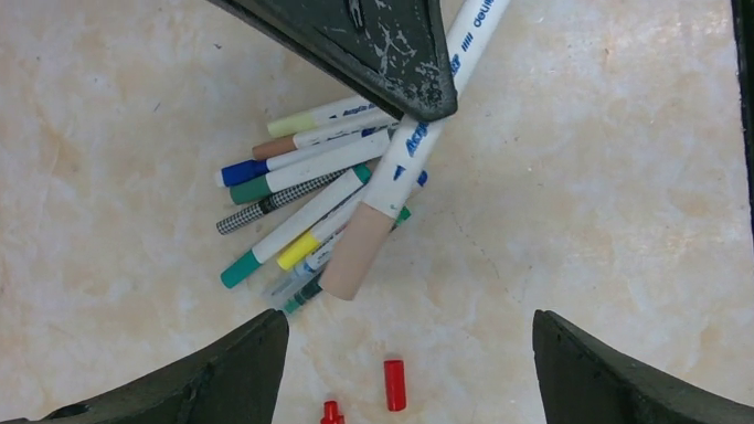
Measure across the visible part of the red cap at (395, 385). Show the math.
True span ≈ 3.2 cm
Opposite edges: (394, 360), (396, 410)
Span in the image = √((396 - 394)² + (410 - 360)²) = 50 px
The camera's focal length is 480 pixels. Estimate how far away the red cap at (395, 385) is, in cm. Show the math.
Depth = focal length · true span / span in the image = 480 · 3.2 / 50 = 30.7 cm
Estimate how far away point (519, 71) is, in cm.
27.8
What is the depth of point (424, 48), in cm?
13.4
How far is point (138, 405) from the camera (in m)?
0.077
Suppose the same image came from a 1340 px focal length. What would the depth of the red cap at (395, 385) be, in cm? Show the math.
Depth = focal length · true span / span in the image = 1340 · 3.2 / 50 = 85.8 cm
